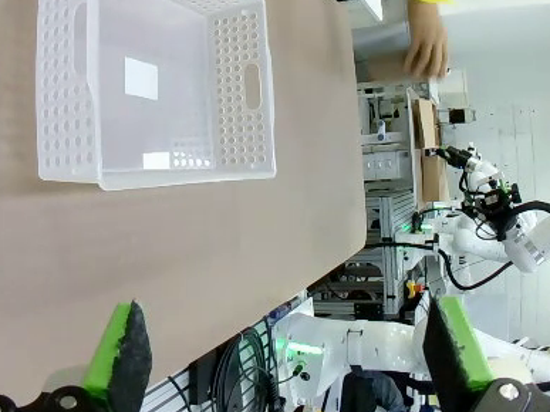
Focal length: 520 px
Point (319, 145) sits 951 mm from the camera.
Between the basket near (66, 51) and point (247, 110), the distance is 278 mm.
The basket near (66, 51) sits 331 mm from the camera.
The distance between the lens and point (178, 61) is 533 mm.
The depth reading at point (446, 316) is 126 mm.
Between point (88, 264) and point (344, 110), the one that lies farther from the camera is point (344, 110).
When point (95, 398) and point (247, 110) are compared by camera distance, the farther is point (247, 110).
